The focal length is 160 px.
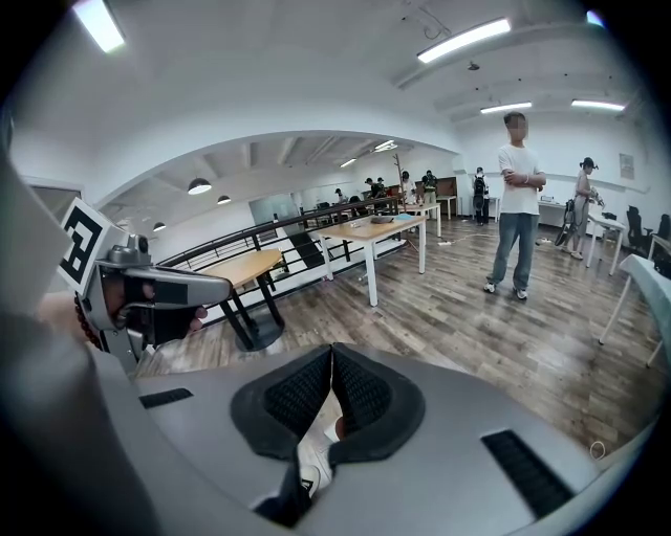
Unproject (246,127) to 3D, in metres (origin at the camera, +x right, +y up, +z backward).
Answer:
(-1.065, 1.697, -1.437)

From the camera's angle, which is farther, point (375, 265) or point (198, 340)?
point (375, 265)

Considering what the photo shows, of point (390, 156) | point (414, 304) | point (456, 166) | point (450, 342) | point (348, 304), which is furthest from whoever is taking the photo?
point (390, 156)

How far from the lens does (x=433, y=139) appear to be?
285.6 cm

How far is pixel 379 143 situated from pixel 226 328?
7.13m

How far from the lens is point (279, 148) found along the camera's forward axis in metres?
4.65

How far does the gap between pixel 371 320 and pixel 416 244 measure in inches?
90.93

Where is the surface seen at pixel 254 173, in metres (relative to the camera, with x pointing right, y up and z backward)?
(-3.365, 3.900, -5.788)

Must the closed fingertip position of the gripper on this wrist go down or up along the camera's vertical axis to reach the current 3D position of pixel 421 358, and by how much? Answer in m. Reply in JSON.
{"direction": "down", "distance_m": 0.613}

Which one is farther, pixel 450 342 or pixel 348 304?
pixel 348 304

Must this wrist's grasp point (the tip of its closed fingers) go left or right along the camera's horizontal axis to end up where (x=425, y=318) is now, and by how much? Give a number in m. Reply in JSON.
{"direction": "right", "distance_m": 0.831}

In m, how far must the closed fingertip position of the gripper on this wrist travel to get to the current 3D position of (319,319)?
1.56

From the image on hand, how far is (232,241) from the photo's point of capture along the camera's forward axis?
1764 millimetres

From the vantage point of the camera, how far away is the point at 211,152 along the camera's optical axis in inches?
58.33

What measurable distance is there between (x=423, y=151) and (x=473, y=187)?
7.258 feet

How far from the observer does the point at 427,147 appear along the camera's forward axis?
3.03m

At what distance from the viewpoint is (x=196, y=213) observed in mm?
5166

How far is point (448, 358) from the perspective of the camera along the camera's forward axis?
0.88m

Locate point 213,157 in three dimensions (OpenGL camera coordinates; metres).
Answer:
(-3.740, 3.351, -3.668)

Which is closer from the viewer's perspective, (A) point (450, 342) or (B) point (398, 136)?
(A) point (450, 342)

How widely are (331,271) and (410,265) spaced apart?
1.19 metres

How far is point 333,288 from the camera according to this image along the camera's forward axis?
6.890ft

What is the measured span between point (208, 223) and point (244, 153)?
3.38 meters

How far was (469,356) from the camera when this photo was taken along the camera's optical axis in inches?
32.45

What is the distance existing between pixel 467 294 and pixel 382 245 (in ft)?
6.16

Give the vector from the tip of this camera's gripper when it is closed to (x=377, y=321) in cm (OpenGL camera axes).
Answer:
(41.5, -47.2, -127.9)

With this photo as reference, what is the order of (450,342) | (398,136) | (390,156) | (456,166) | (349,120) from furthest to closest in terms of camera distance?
(390,156) > (456,166) > (398,136) > (349,120) > (450,342)
